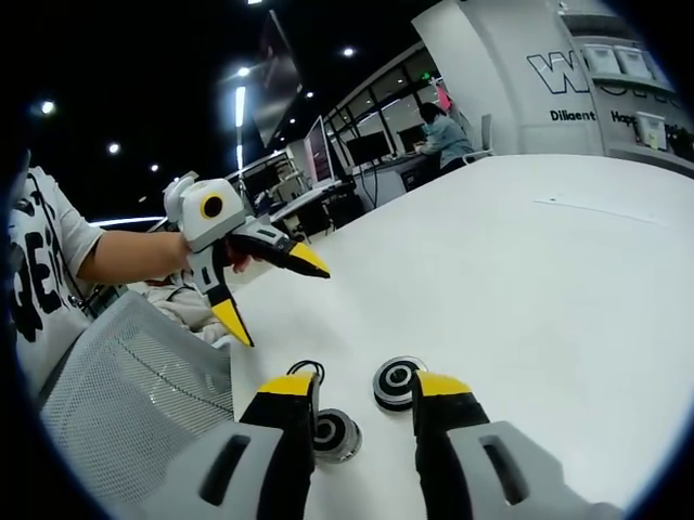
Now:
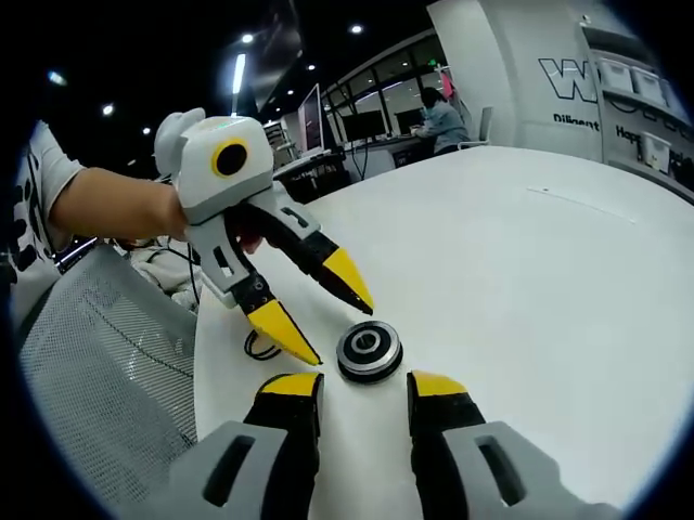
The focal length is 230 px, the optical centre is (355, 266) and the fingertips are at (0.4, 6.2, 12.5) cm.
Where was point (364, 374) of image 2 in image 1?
[398, 404]
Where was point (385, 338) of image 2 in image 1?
[414, 370]
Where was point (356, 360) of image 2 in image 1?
[390, 392]
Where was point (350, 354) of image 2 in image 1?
[385, 387]
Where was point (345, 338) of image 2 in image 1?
[380, 373]
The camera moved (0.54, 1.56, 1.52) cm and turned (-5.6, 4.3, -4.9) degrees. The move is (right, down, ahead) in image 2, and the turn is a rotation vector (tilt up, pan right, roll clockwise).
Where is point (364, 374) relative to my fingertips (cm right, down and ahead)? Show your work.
In image 1: (398, 404)
Lens distortion: too large to triangulate
Depth: about 12.8 cm
Right of the camera: about 0.5 cm
Down from the camera: about 6.6 cm
Offset = (right, down, depth) - fingertips = (0.5, 6.6, 12.8) - (0.4, 6.2, 12.5) = (0.1, 0.4, 0.3) cm
Between the fingers? yes
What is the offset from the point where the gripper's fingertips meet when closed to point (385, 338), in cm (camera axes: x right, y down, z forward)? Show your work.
In image 1: (414, 370)
Lens distortion: small
Corrected for the turn = (414, 370) rotated by (5.6, -4.3, 4.9) degrees = (386, 346)
Shift in y = 346 - 338 = 8 px, too small to triangulate
Depth: about 14.1 cm
Right of the camera: about 1.9 cm
Down from the camera: about 4.6 cm
Offset = (right, down, depth) - fingertips = (1.9, 4.6, 14.1) - (0.4, 6.2, 12.5) = (1.5, -1.6, 1.6) cm
Between the fingers? no
